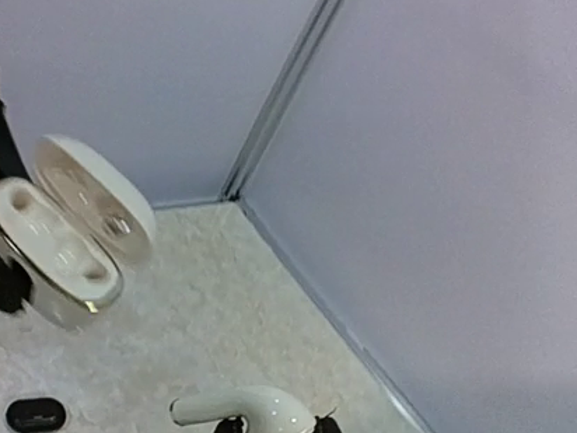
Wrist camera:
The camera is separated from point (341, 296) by 82.4 cm.
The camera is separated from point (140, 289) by 66.3 cm.
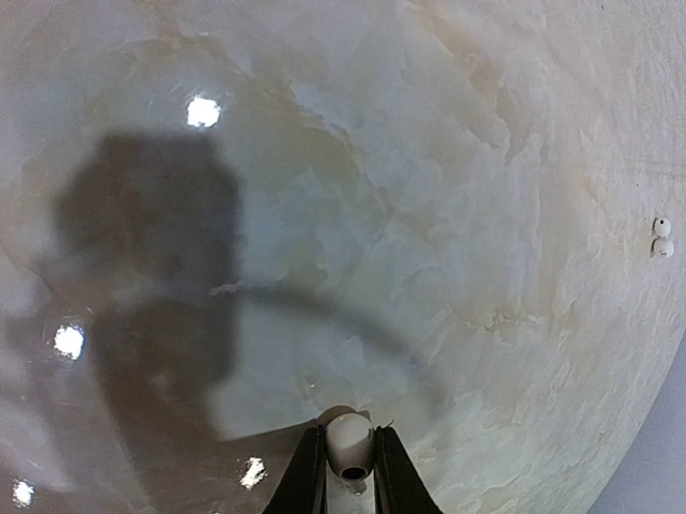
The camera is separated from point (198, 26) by 6.1 cm.
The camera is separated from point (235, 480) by 8.6 cm.
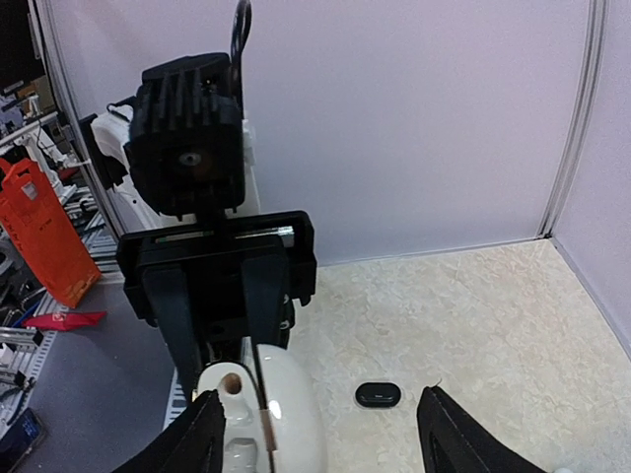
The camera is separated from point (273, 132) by 56.4 cm.
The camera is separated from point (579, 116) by 53.6 cm.
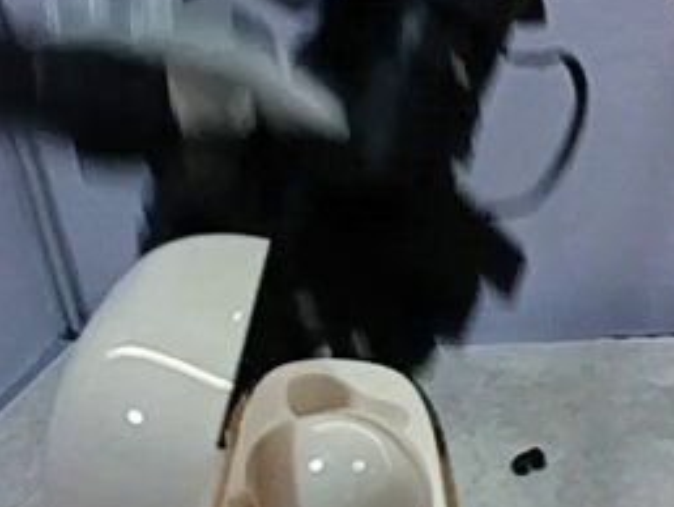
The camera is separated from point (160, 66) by 19.5 cm.
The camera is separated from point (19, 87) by 18.6 cm.
